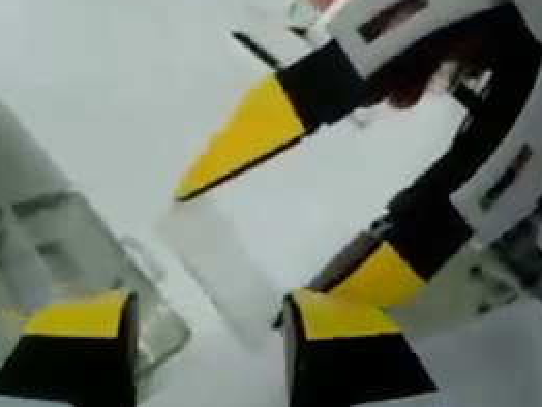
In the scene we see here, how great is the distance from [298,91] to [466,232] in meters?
0.071

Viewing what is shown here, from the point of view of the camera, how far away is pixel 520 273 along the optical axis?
260.0 centimetres

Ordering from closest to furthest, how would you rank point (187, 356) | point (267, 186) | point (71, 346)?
point (71, 346) < point (187, 356) < point (267, 186)

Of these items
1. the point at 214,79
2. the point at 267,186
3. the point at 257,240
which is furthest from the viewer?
the point at 214,79

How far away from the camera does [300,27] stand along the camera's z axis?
42.32 inches

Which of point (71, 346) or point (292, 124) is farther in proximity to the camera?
point (292, 124)

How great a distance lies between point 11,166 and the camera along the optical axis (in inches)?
10.50

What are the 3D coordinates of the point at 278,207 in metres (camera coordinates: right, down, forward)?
(0.008, 0.004, 0.452)

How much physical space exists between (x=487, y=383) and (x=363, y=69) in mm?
210

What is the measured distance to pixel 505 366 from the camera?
0.749 feet

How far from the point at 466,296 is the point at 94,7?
2.331 metres

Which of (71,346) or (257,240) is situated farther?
(257,240)

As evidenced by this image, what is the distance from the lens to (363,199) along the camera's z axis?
22.36 inches

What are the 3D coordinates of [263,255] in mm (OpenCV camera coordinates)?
(-6, 46, 390)

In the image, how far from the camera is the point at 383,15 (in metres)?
0.130

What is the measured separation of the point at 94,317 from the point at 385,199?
0.550 m

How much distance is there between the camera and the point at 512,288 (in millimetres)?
2573

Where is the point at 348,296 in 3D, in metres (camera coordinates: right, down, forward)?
(0.025, 0.030, 0.137)

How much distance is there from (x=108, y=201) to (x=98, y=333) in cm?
25.3

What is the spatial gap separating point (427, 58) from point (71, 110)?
333mm

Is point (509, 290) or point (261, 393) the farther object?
point (509, 290)

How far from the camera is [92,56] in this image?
451 mm

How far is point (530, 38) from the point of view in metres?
0.126
